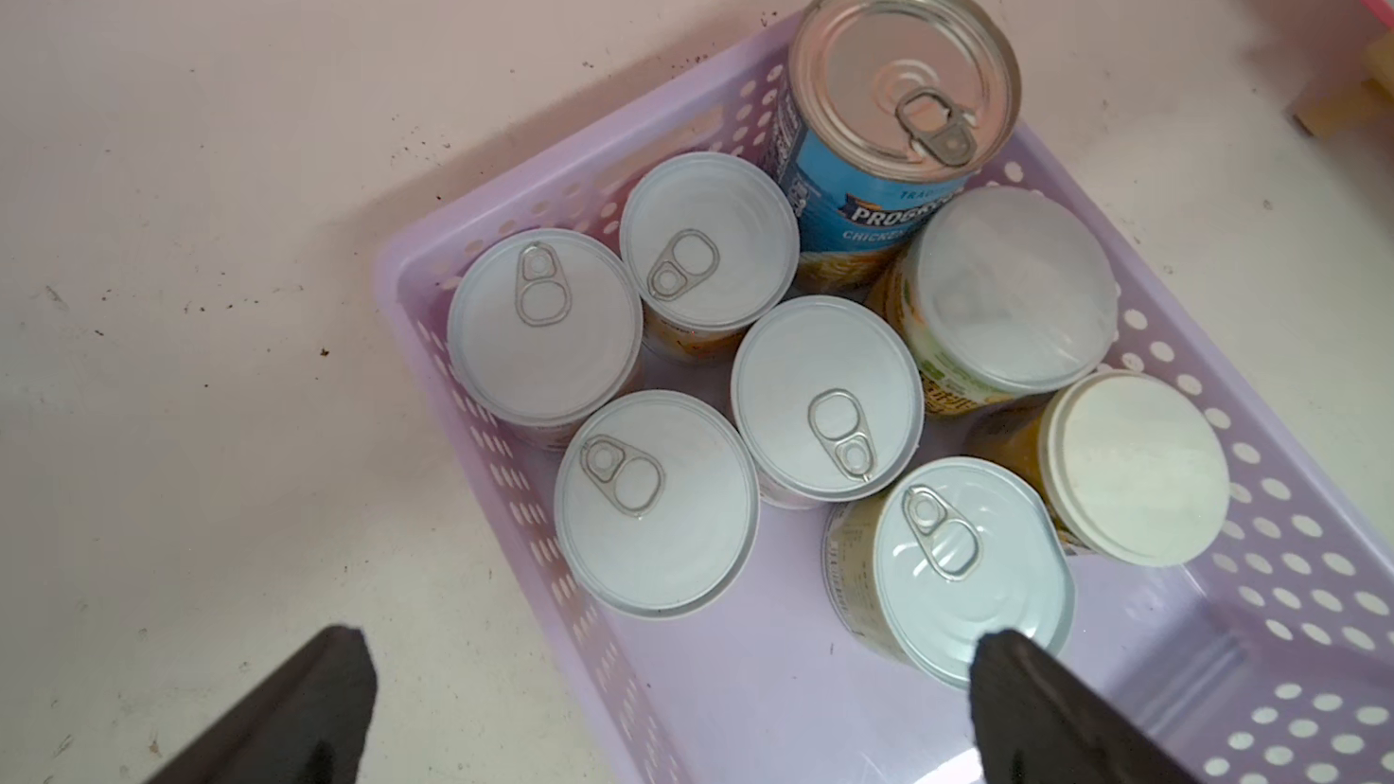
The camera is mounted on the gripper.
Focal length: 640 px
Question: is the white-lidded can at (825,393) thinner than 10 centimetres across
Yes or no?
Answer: Yes

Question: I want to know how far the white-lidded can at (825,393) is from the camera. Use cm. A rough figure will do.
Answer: 25 centimetres

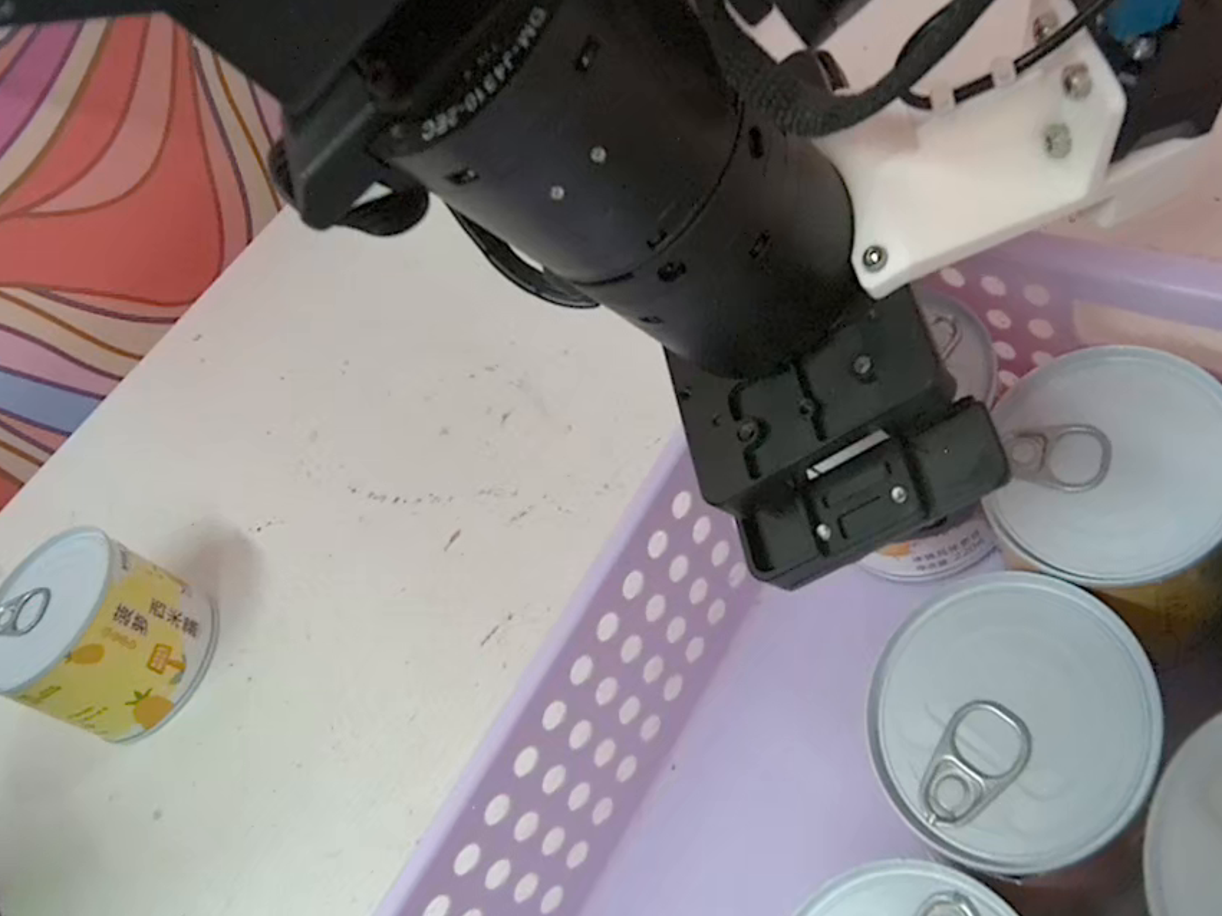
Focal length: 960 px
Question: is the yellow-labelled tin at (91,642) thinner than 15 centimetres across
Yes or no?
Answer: Yes

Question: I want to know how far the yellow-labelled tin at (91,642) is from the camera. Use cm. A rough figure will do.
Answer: 41 centimetres

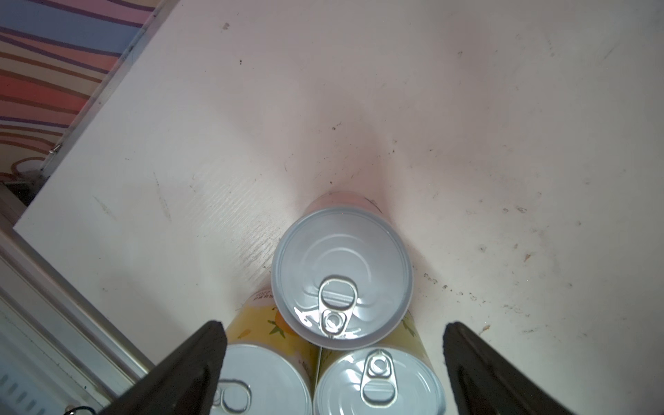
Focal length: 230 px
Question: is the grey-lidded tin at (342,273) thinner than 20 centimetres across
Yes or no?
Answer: Yes

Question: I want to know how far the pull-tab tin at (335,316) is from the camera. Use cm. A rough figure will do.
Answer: 13 centimetres

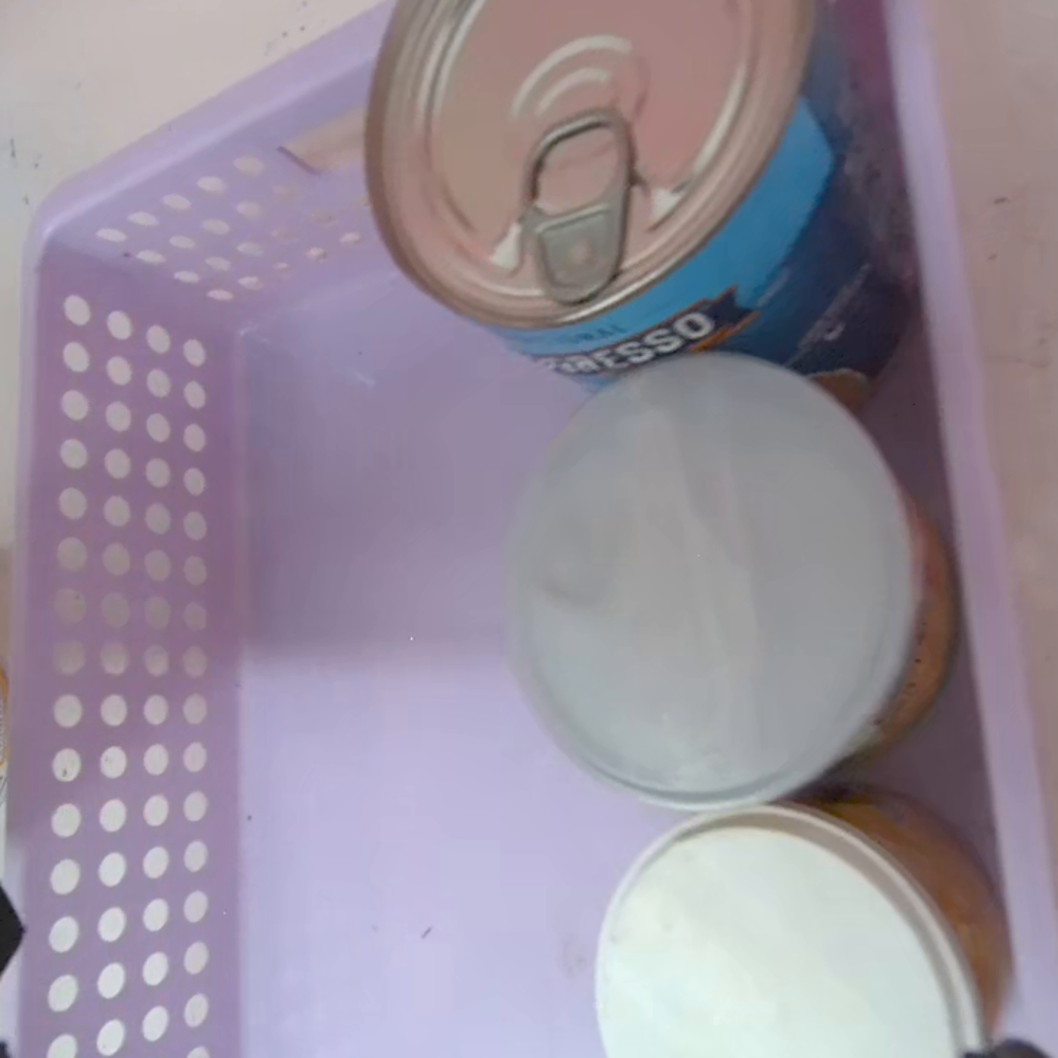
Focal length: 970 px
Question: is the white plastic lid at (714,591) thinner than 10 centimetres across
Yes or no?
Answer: Yes

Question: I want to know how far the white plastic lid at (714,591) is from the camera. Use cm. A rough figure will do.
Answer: 17 centimetres

